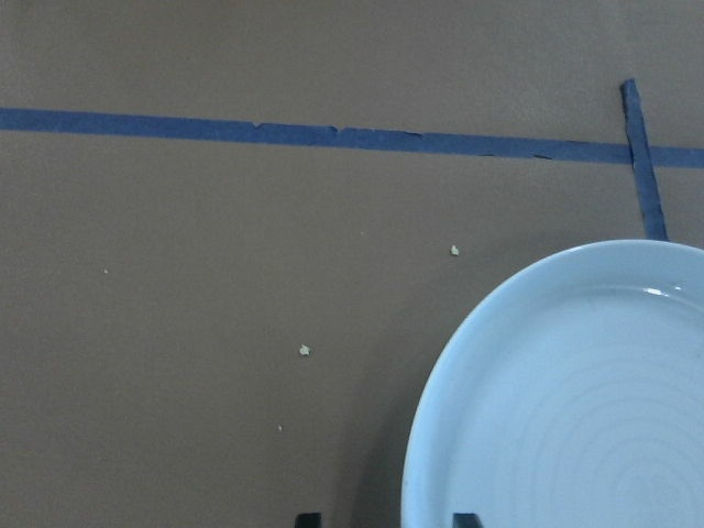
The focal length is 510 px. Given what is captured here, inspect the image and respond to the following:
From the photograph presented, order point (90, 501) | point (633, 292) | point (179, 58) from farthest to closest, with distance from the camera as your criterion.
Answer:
point (179, 58) > point (633, 292) > point (90, 501)

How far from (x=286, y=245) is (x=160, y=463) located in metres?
0.085

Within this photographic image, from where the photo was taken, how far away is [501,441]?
0.573 ft

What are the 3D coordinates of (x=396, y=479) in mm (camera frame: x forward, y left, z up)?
(172, -15, -71)

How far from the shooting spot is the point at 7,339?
0.563 ft

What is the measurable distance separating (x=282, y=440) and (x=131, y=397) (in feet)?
0.172

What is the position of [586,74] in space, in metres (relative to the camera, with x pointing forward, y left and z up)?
(0.235, -0.108, 0.089)

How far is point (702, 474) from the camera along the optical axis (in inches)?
7.09

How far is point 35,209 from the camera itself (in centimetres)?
18.6

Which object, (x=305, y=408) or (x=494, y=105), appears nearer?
(x=305, y=408)

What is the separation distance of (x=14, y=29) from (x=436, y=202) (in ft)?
0.609

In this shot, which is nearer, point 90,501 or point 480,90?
point 90,501

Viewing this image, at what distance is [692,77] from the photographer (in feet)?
0.795

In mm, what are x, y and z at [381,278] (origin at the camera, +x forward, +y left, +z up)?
(193, -11, -4)

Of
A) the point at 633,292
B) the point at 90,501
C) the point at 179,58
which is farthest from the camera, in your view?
the point at 179,58

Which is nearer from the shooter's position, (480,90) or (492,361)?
(492,361)

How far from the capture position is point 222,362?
17.8 centimetres

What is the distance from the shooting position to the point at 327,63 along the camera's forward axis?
220mm

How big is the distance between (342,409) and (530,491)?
6.9 centimetres

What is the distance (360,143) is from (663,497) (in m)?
0.171

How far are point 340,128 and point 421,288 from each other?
0.075m

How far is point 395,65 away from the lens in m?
0.224

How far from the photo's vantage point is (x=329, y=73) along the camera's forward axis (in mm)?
218
